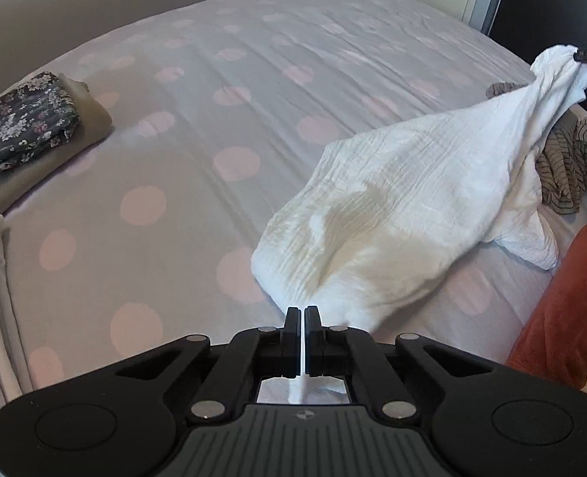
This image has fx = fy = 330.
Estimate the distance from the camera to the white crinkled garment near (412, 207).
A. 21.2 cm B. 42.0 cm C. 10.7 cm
B. 42.0 cm
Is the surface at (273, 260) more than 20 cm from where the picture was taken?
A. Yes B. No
A. Yes
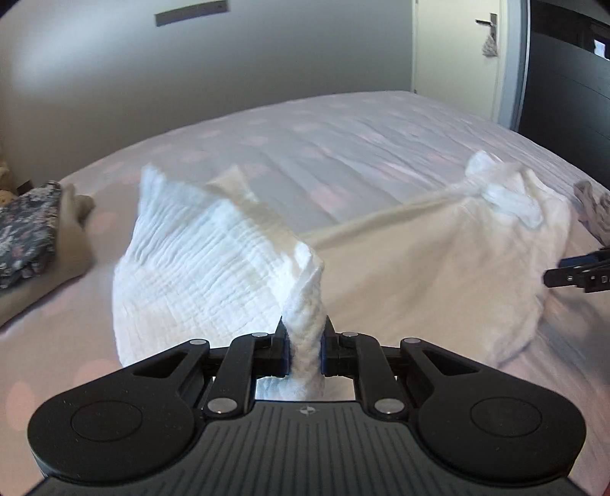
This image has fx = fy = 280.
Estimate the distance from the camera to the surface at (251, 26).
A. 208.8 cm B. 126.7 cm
B. 126.7 cm
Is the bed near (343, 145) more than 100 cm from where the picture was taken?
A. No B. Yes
A. No
